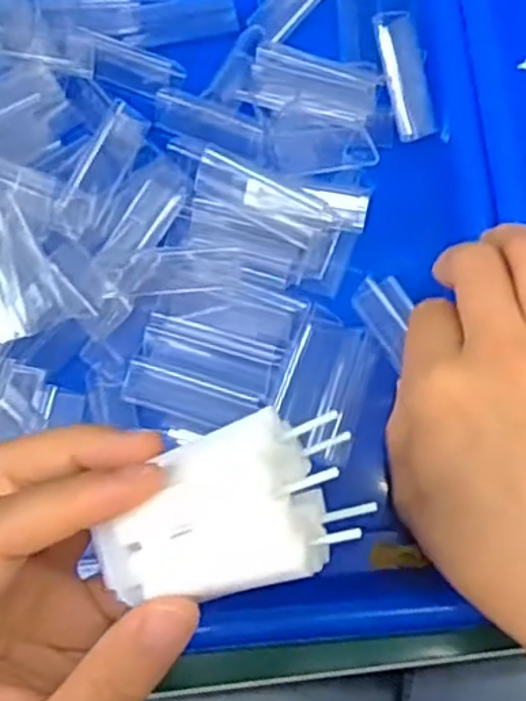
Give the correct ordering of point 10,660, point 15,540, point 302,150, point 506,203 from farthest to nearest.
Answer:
point 302,150
point 506,203
point 10,660
point 15,540

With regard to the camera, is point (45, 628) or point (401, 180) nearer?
point (45, 628)

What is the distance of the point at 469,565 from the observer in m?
0.240

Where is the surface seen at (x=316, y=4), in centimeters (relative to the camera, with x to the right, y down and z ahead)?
(2.5, -16.3, 36.4)

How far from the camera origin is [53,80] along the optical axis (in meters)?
0.356

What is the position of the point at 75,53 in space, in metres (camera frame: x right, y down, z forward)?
(-0.083, -0.134, 0.361)

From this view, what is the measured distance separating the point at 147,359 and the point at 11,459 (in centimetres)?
9.7

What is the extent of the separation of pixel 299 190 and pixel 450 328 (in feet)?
0.375

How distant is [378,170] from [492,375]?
136mm

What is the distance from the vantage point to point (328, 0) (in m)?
0.364

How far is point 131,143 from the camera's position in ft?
1.123

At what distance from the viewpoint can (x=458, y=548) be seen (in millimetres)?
241

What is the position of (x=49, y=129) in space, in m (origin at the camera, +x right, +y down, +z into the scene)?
(-0.092, -0.097, 0.356)

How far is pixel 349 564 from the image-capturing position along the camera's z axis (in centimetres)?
29.6

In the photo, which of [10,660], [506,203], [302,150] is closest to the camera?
[10,660]

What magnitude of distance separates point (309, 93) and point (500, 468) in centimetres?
20.0

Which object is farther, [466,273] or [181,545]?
[466,273]

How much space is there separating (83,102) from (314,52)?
0.353 feet

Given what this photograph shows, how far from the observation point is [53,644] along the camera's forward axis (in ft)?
0.845

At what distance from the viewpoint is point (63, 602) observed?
26.2cm

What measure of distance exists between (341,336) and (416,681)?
0.847 feet

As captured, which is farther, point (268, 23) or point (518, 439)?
point (268, 23)

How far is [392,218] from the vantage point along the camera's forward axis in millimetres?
335
